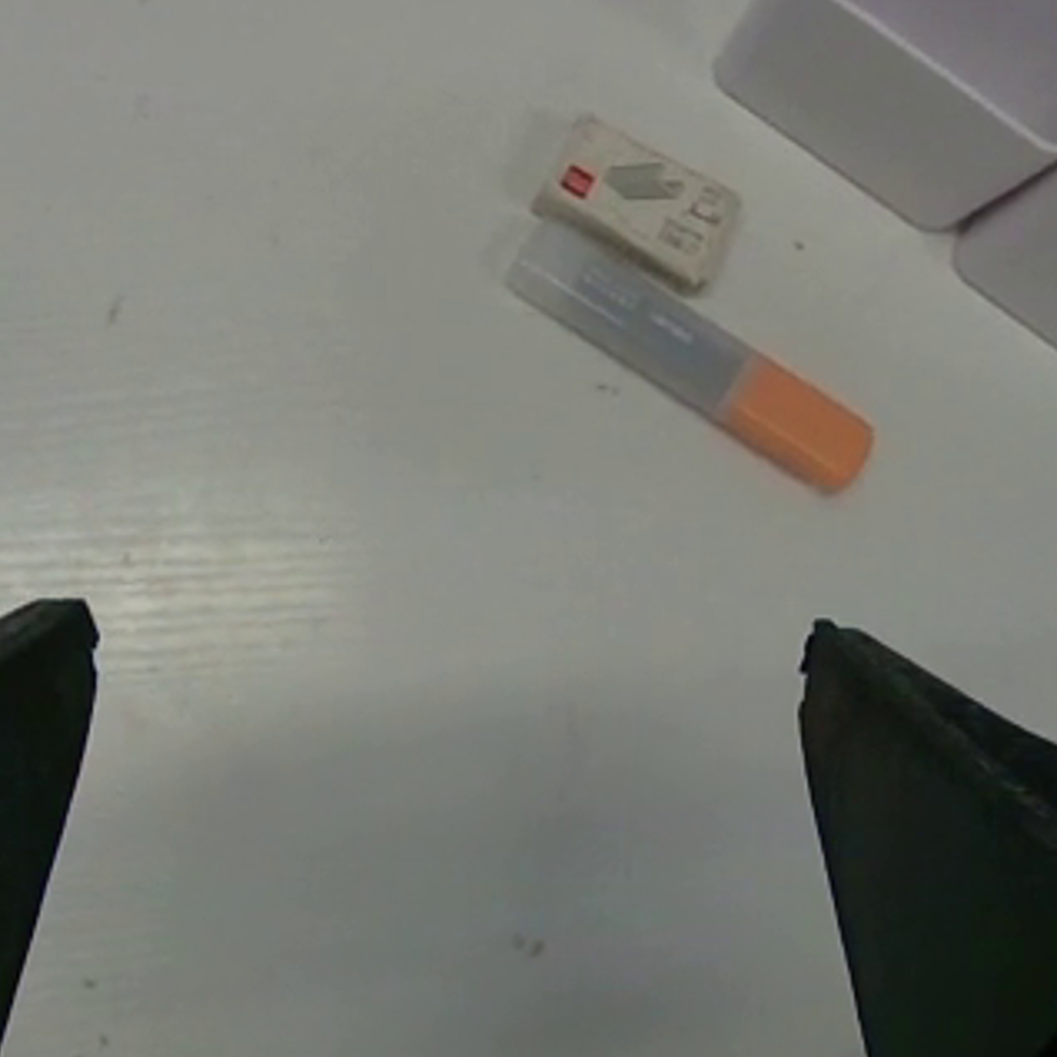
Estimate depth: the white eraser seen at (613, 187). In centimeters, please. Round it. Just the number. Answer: 38
